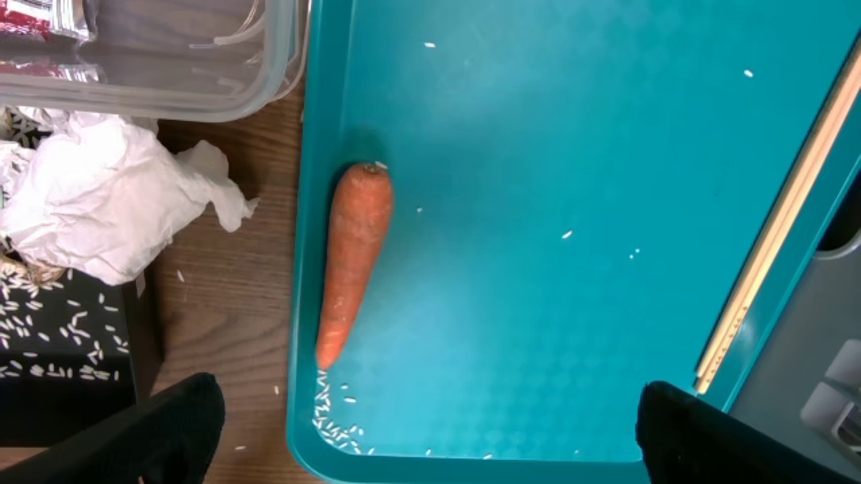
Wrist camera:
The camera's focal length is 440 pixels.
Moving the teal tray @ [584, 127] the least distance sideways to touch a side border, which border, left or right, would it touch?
Right.

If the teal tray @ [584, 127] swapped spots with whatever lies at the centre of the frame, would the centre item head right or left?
Right.

